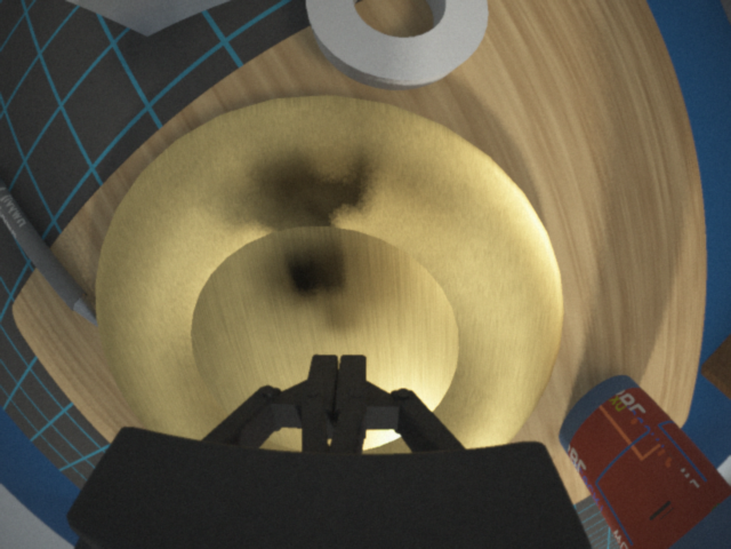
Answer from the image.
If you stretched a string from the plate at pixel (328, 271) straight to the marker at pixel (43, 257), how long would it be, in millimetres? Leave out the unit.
153
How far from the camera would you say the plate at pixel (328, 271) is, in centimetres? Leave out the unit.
13.5
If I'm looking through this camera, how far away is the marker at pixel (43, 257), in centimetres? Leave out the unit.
11.9
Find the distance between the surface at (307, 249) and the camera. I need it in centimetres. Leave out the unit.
13.1
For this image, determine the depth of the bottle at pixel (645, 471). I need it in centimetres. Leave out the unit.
10.9
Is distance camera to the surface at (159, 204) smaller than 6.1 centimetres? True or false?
false
